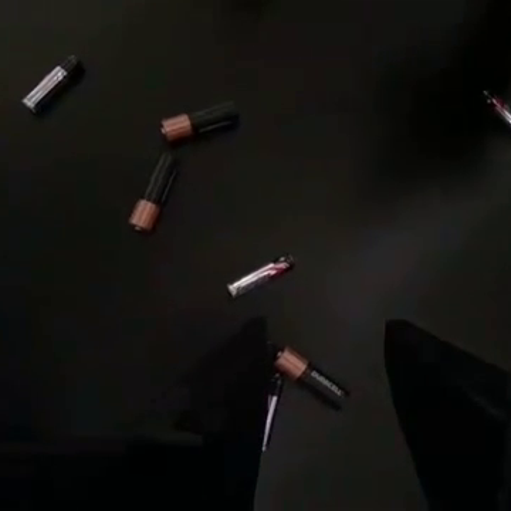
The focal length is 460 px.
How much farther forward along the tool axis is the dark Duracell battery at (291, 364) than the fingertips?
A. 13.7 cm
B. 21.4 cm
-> A
